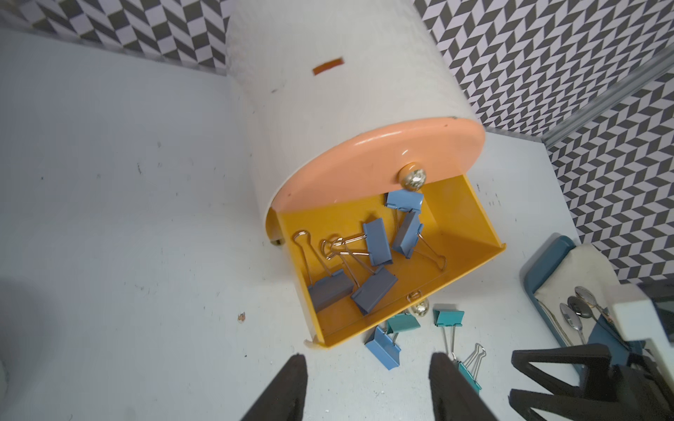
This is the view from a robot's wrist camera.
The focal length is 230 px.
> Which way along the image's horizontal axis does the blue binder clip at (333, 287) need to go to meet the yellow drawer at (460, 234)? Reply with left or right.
Right.
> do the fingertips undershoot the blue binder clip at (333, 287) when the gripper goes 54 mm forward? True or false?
True.
